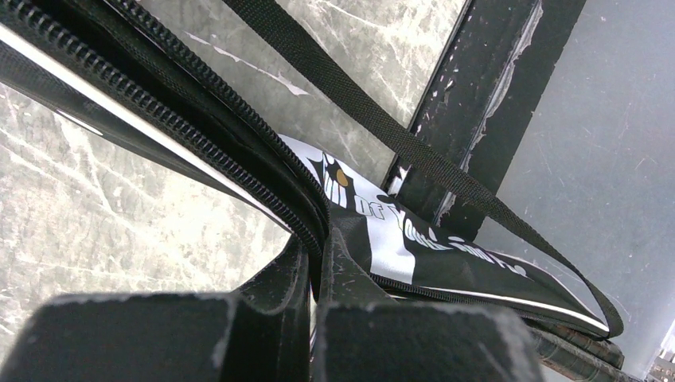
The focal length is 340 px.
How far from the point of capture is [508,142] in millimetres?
368

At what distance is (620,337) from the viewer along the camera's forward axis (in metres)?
0.47

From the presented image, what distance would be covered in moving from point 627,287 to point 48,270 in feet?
2.16

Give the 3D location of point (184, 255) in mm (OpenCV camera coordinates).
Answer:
(-139, 57, 312)

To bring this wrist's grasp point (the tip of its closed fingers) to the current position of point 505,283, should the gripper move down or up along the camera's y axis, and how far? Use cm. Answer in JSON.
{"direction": "down", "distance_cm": 3.9}

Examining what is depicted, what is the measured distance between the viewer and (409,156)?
1.104 feet

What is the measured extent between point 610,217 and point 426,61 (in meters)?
0.32

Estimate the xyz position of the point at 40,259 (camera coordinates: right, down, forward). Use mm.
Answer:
(-247, 56, 283)

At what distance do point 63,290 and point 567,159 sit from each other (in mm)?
526

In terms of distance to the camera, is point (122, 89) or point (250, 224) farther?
point (250, 224)

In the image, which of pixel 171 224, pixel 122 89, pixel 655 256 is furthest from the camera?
pixel 655 256

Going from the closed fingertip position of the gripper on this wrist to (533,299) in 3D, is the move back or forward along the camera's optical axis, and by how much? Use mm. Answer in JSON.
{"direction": "forward", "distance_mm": 62}

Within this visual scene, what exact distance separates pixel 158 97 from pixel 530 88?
1.274 feet

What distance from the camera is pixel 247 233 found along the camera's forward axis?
322 millimetres

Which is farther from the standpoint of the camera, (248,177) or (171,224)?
(171,224)

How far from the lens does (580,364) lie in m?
0.23

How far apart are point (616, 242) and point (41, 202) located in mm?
623

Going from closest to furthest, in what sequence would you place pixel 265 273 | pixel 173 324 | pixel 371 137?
pixel 173 324 → pixel 265 273 → pixel 371 137

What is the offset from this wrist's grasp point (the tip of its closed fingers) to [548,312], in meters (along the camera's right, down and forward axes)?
(0.140, 0.058, 0.065)

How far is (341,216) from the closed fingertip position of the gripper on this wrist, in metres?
0.04

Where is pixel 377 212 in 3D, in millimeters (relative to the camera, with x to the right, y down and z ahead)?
(25, 12, 207)

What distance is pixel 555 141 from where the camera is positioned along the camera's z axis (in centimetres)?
38.4

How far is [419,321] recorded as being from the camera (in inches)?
1.29

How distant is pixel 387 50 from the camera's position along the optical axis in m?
0.32

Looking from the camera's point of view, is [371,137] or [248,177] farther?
[371,137]

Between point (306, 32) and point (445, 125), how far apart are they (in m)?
0.16

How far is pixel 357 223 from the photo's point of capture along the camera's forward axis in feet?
0.61
